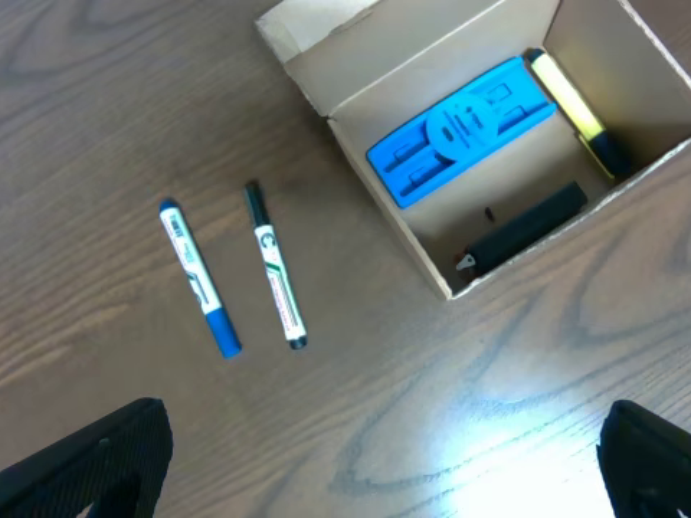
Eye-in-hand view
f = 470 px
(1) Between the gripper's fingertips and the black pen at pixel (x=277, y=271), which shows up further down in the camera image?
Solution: the gripper's fingertips
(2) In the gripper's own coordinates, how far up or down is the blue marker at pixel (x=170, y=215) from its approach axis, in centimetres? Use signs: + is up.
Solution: -6.2
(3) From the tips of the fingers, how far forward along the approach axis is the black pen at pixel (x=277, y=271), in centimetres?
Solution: 25.4
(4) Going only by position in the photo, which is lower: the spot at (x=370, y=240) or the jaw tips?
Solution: the jaw tips
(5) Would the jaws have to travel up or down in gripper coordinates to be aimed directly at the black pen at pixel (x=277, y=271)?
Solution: down
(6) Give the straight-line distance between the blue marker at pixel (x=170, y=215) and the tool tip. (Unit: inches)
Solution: 13.4
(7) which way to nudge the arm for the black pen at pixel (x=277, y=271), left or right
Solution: left
